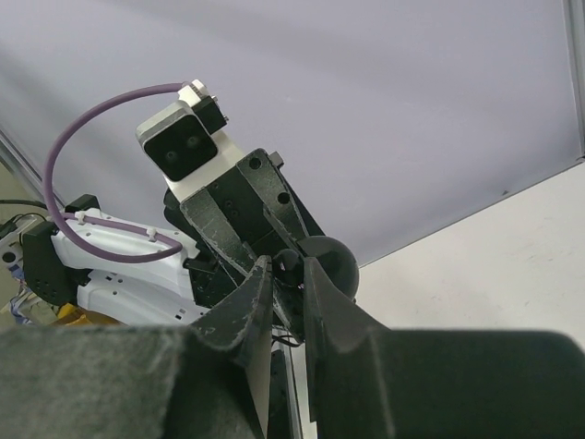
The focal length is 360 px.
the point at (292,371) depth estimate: 57 cm.
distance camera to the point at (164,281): 39 cm.
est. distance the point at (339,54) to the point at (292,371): 54 cm.
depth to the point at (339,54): 63 cm.
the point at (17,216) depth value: 65 cm.
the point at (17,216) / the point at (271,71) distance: 53 cm.
